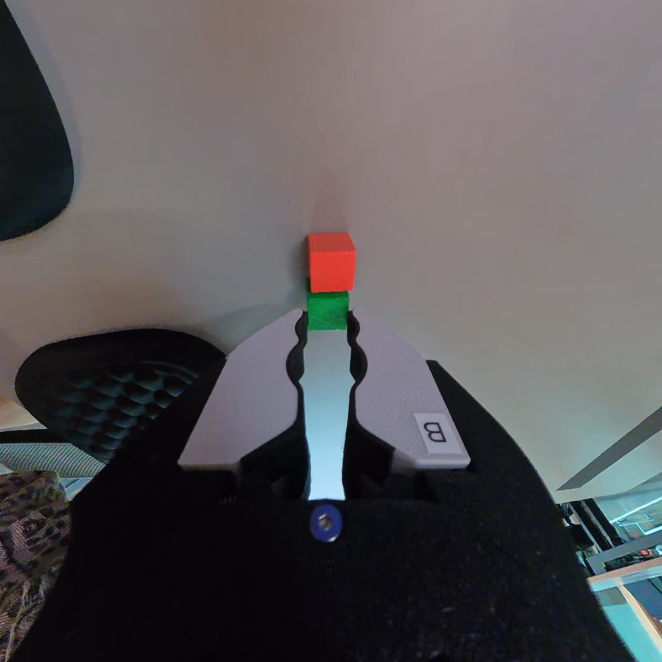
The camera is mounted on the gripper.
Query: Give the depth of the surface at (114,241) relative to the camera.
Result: 12.4 centimeters
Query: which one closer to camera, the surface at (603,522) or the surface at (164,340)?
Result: The surface at (164,340)
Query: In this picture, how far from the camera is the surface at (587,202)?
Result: 13.8 centimeters
